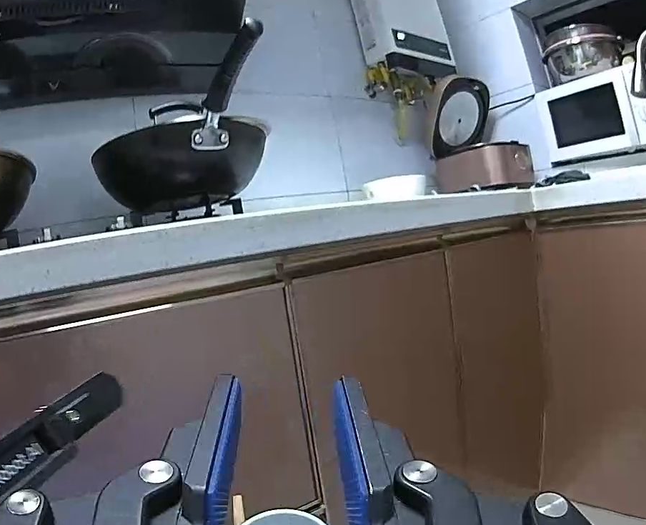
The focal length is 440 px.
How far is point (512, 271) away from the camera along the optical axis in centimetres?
78.6

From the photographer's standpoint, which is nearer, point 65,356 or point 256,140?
point 65,356

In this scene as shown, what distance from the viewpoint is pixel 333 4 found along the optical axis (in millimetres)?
1313

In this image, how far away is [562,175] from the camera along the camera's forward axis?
3.377 feet

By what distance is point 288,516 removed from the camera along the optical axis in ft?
0.532

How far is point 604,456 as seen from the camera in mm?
743

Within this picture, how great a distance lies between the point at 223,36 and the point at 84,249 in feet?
2.568

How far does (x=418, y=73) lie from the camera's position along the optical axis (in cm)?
138.0

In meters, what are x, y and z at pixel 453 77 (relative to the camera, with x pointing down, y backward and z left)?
(-0.591, -1.292, -0.426)

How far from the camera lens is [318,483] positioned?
1.711 feet

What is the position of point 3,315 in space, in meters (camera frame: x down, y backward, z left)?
(0.048, -0.330, 0.293)

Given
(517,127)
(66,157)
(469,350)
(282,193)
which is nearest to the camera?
(469,350)

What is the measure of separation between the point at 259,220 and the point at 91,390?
1.089ft

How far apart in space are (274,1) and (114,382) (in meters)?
1.339

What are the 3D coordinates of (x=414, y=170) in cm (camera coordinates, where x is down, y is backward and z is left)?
(-30.9, -144.8, -31.1)

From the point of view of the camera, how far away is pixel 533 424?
845 millimetres

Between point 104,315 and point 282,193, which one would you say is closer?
point 104,315

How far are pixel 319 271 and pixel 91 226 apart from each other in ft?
2.057

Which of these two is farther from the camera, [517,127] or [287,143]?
[517,127]

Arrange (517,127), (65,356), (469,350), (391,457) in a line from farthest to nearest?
(517,127), (469,350), (65,356), (391,457)

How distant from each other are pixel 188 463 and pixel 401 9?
5.009 ft

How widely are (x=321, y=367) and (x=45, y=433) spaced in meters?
0.436

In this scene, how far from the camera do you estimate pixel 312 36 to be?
126.5 centimetres
